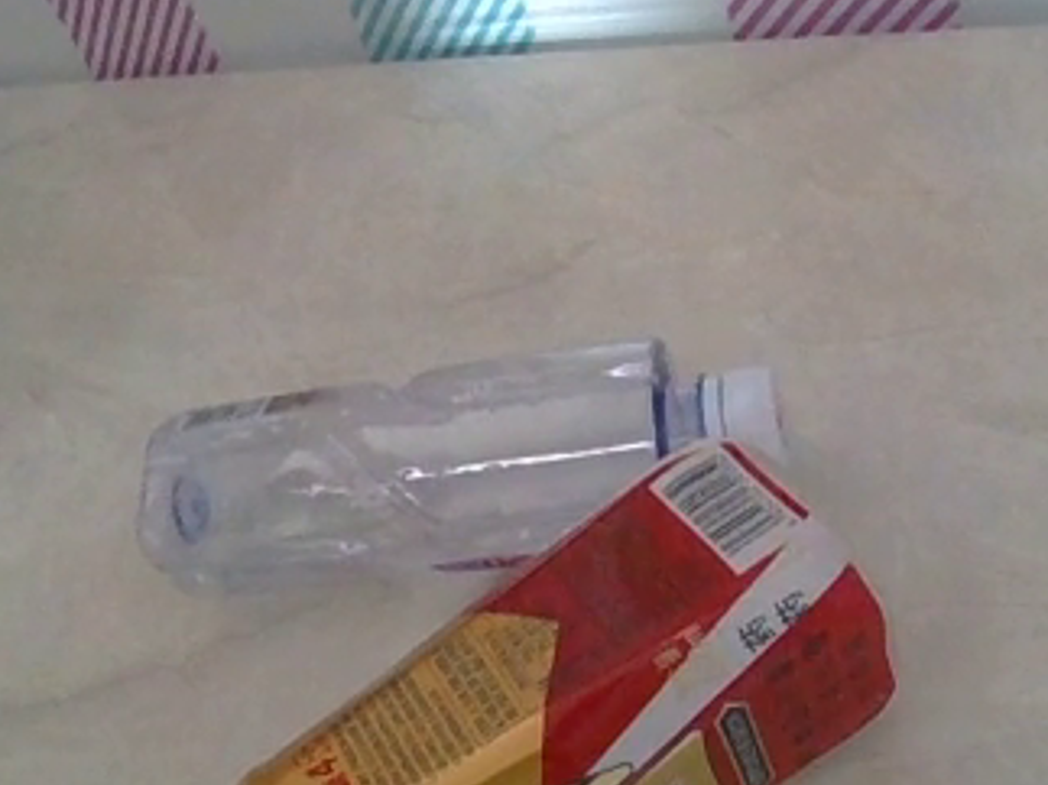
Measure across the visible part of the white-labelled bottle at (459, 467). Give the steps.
Real size ~ 18.4 cm
Edges: (140, 521), (777, 415)
Size in the image = sqrt((777 - 140)**2 + (521 - 415)**2) = 646 px
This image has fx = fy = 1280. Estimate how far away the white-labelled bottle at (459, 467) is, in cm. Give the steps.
Distance from the camera = focal length * real size / size in the image = 1280 * 18.4 / 646 = 36.5 cm
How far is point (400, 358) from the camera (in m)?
0.443
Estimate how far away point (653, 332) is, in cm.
41.1
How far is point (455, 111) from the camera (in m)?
0.529
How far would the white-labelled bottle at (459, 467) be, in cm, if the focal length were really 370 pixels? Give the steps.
Distance from the camera = focal length * real size / size in the image = 370 * 18.4 / 646 = 10.5 cm
